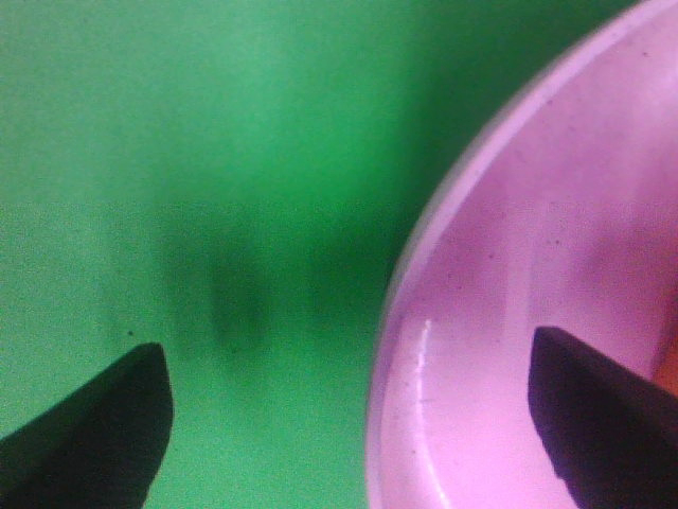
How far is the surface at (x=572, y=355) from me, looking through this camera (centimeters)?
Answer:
Looks like 10.4 centimeters.
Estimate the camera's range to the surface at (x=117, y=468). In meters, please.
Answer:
About 0.098 meters from the camera.
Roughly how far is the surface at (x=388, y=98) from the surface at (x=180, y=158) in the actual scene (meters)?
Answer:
It's about 0.048 meters.
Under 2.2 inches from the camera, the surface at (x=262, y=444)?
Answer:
No.
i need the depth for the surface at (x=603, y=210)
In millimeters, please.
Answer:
Maybe 128 millimeters.
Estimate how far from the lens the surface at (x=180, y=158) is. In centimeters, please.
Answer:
11.6 centimeters from the camera.
